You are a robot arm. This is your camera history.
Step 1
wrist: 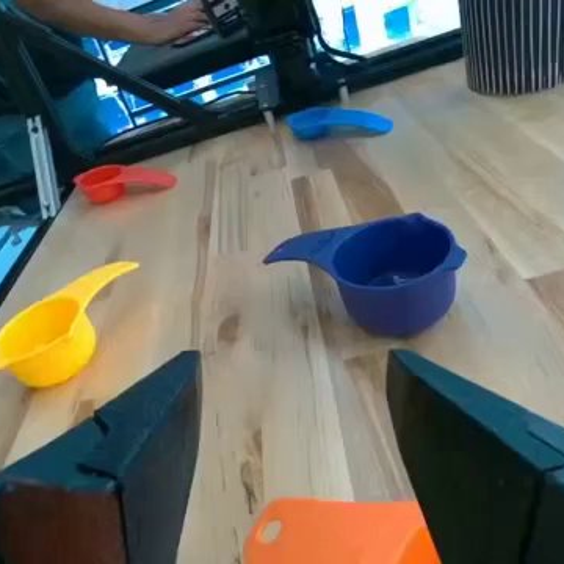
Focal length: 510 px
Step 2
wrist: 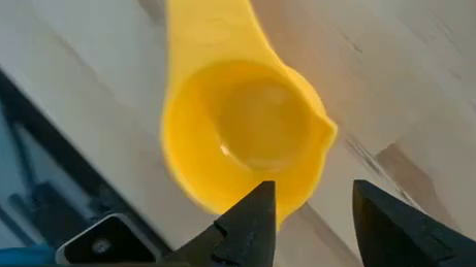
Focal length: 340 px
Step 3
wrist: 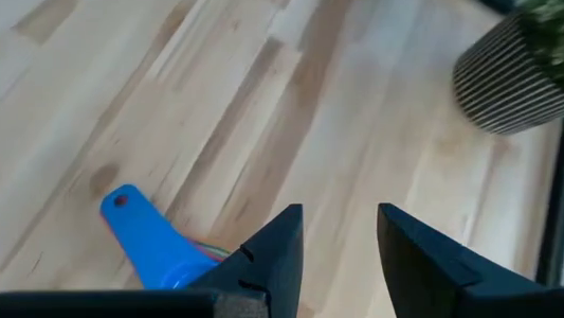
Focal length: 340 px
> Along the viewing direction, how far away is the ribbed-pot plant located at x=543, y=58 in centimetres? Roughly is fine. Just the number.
32
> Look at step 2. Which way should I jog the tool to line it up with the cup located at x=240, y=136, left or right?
left
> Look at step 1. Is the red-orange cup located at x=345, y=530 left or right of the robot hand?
right
